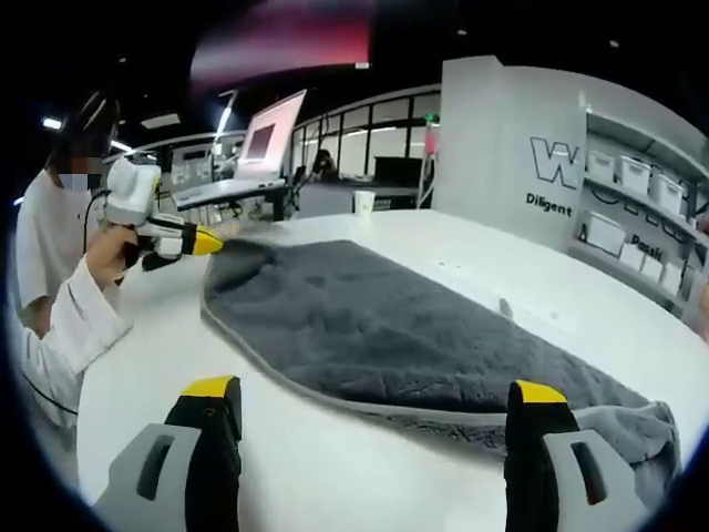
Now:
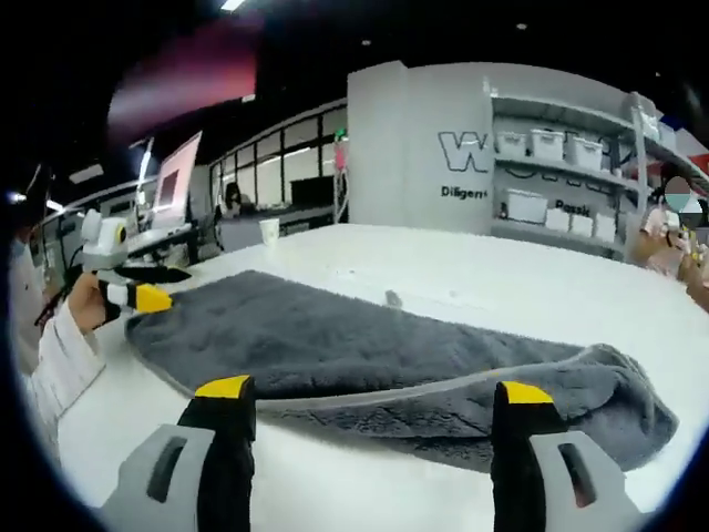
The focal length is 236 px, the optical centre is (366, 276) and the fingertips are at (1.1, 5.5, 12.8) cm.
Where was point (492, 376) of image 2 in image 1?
[591, 412]
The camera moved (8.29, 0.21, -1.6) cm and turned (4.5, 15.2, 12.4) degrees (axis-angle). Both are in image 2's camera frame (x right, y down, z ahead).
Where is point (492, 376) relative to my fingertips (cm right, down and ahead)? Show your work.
In image 1: (591, 412)
Lens distortion: too large to triangulate
Depth ≈ 14.1 cm
Right of the camera ≈ 9.0 cm
Down from the camera ≈ 7.2 cm
Offset = (right, down, depth) - fingertips = (9.0, 7.2, 14.1) - (1.1, 5.5, 12.8) = (7.9, 1.7, 1.3) cm
Between the fingers? no
